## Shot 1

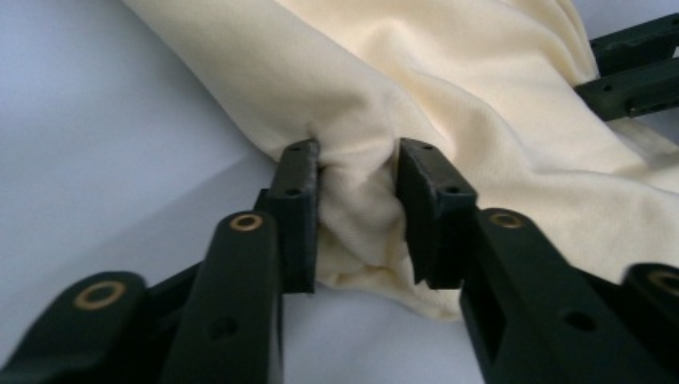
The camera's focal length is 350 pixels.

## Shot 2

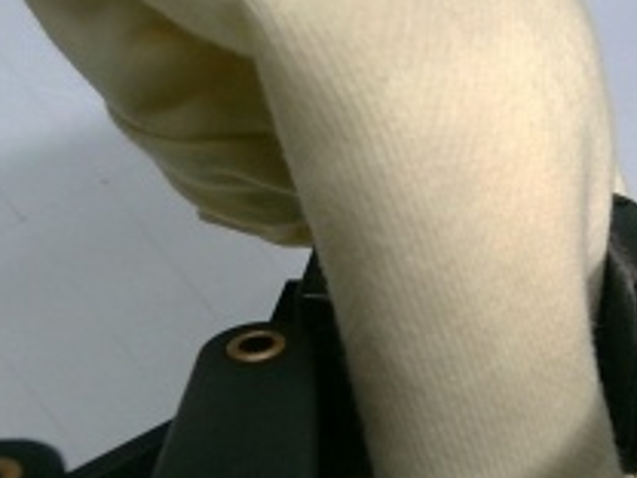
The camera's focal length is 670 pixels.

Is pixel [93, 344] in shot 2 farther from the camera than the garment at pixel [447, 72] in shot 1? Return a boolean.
true
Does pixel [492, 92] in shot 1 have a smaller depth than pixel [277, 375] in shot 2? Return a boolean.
false
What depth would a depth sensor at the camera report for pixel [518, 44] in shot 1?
6.6 inches
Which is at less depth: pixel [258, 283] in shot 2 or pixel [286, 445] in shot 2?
pixel [286, 445] in shot 2
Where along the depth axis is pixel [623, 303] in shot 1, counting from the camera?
2.5 inches
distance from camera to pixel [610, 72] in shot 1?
6.9 inches
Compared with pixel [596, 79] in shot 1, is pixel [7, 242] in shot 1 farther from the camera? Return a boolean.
false
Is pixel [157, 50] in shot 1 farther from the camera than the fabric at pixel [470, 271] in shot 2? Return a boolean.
true
